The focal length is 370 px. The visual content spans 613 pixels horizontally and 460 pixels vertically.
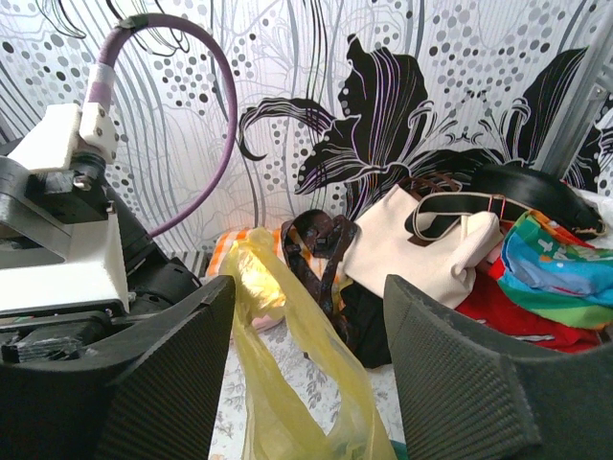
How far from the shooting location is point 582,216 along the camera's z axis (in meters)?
0.597

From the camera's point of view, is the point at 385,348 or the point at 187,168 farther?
the point at 187,168

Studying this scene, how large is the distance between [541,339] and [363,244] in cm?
34.3

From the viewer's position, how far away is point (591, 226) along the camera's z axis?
59.9 cm

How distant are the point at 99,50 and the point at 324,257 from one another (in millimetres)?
534

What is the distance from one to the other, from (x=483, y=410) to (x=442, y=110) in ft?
2.324

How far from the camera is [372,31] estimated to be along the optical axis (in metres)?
0.585

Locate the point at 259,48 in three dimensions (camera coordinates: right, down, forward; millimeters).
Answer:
(-79, -303, 600)

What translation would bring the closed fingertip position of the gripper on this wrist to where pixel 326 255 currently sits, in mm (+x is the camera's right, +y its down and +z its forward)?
(37, 23, 618)

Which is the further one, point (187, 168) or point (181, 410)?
point (187, 168)

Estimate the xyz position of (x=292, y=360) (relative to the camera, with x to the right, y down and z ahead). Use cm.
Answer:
(-2.9, 23.5, 69.7)

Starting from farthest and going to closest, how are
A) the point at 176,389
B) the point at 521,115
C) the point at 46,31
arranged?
the point at 521,115
the point at 46,31
the point at 176,389

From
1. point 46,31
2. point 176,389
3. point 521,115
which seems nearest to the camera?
point 176,389

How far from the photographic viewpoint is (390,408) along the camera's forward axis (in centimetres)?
63.9

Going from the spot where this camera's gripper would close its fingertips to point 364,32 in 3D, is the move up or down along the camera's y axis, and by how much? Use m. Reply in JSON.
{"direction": "up", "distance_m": 0.341}

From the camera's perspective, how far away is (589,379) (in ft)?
0.141

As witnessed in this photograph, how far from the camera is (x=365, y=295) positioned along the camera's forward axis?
71.3cm

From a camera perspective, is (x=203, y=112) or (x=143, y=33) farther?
(x=203, y=112)

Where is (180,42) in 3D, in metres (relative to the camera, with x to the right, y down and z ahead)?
(-0.204, -0.308, 0.590)

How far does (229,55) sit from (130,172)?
1.088 ft

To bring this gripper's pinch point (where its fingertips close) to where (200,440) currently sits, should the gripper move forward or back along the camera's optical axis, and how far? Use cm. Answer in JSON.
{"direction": "back", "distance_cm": 4.7}

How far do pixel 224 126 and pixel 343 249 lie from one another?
0.330 m

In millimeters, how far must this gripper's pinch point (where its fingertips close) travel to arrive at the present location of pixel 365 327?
554

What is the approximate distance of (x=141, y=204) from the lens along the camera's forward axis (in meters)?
0.828

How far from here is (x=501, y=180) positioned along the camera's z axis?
2.111 feet

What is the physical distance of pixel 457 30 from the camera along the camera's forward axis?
0.586m

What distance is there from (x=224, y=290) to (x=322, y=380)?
0.590 metres
